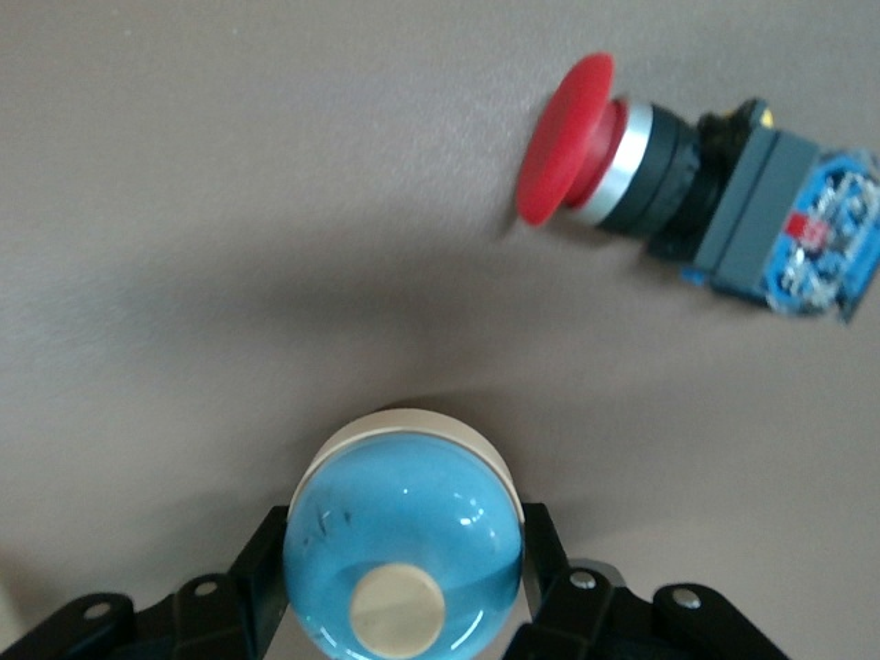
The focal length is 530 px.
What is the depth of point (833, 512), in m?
0.16
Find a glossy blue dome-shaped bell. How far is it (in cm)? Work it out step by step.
Position in the image: (404, 536)
Edge pixels: (286, 534), (521, 534)
Apparent size = 521 - 286 = 235 px
True size ≈ 5.6 cm
Depth = focal length · true size / apparent size = 530 · 5.6 / 235 = 12.6 cm
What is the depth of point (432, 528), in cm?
11.7
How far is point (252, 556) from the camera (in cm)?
12.5
